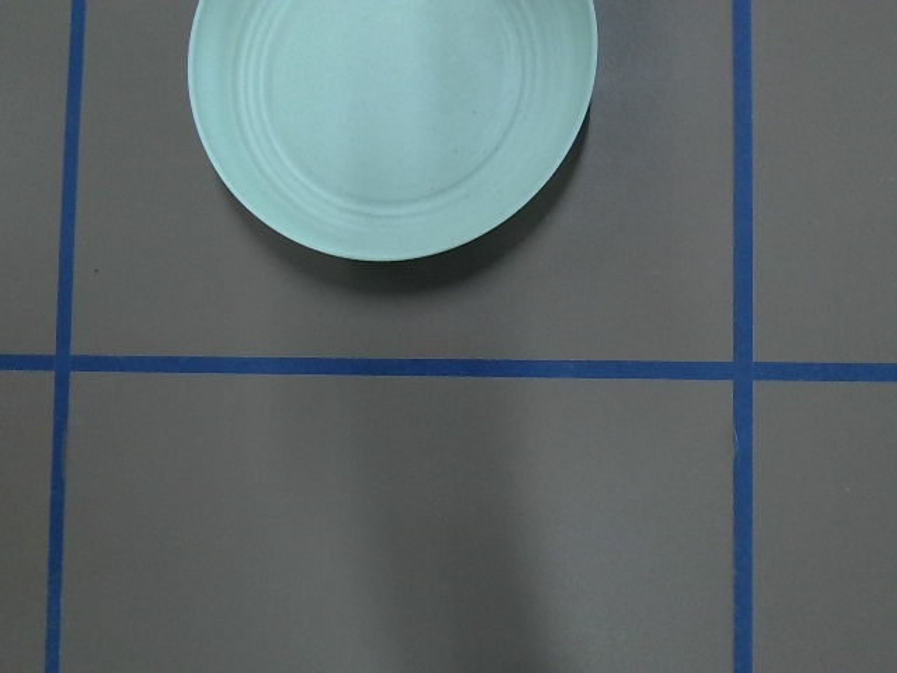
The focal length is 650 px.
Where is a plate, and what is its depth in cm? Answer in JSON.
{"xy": [381, 129], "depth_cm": 38.0}
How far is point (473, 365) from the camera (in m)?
0.376
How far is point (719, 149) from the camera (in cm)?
36.4
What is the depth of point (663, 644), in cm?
36.1
